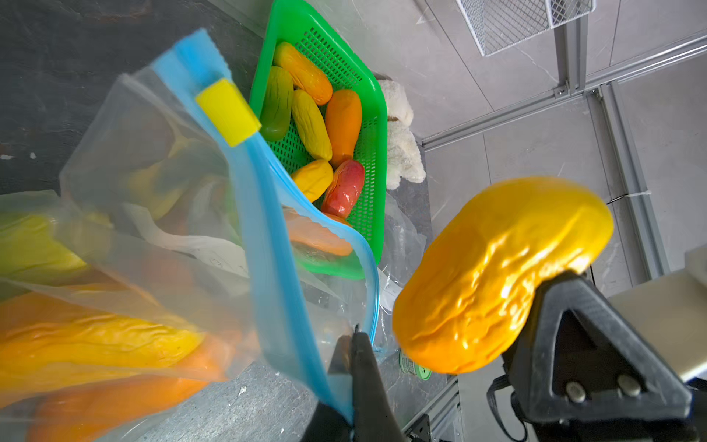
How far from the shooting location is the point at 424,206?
81.0 cm

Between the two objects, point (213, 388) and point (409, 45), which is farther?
point (409, 45)

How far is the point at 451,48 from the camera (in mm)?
526

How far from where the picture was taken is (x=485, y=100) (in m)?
0.705

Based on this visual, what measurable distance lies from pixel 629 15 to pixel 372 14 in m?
0.486

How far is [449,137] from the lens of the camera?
86.0cm

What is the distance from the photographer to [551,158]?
0.686 metres

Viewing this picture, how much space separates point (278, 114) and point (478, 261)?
0.344 meters

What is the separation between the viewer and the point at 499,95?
0.687m

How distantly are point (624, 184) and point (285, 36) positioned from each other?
78.6 centimetres

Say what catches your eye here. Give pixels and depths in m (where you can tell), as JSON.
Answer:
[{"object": "zip-top bag", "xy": [152, 183]}, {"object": "blue zipper track", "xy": [268, 237]}, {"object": "yellow mango", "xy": [496, 276], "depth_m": 0.102}]

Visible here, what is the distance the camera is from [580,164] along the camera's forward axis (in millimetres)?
644

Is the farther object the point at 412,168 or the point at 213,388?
the point at 412,168

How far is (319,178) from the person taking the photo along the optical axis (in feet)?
1.314

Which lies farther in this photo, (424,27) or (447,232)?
(424,27)

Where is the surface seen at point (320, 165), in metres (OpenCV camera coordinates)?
(-0.054, -0.071, 0.408)

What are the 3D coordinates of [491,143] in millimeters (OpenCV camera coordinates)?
(444, -204, 792)
